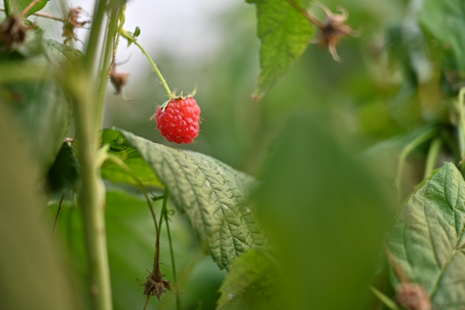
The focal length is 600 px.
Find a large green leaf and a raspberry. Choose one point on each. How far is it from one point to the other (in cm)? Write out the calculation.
Large green leaf: pixel (201, 194), depth: about 20.6 cm
Raspberry: pixel (179, 120), depth: about 25.2 cm
Difference across the image: about 3.0 cm
Depth difference = 25.2 - 20.6 = 4.6 cm
Distance = sqrt(difference across the image^2 + depth difference^2) = sqrt(3.0^2 + 4.6^2) = 5.5 cm
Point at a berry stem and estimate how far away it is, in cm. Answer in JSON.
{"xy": [150, 59], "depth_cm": 23.5}
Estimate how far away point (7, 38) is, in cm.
19.5
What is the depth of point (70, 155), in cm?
20.9
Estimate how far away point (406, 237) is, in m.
0.22
